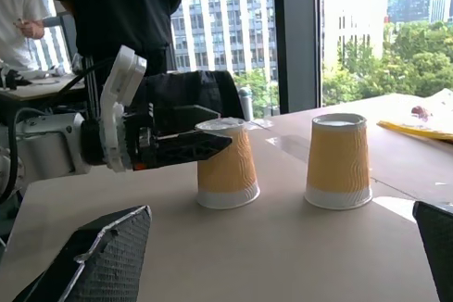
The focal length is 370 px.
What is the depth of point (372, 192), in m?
0.42
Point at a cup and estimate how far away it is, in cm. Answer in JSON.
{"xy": [338, 177], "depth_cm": 38.2}
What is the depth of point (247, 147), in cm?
40.1
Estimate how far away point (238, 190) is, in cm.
40.1
